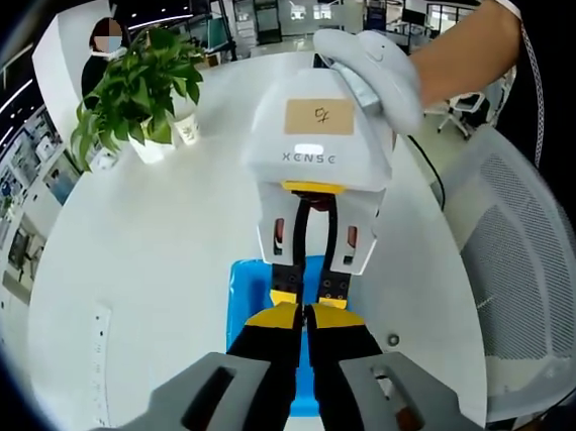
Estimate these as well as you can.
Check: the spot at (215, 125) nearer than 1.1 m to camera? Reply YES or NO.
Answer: YES
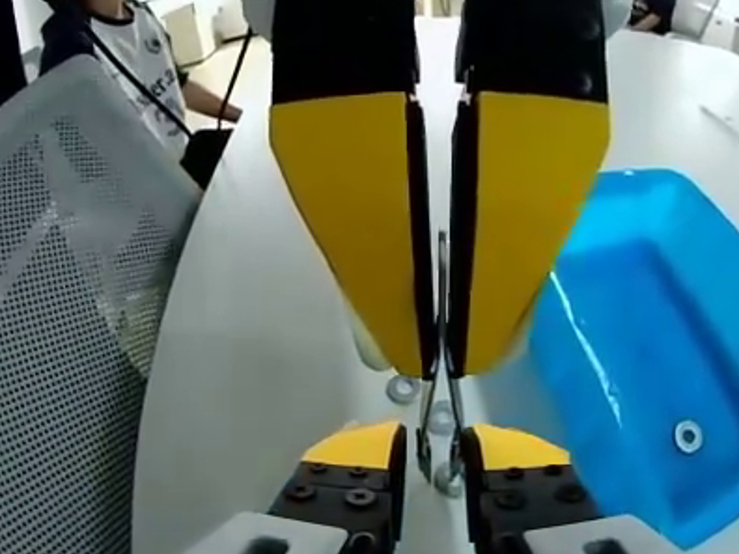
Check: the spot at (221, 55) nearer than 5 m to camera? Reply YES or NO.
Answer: YES
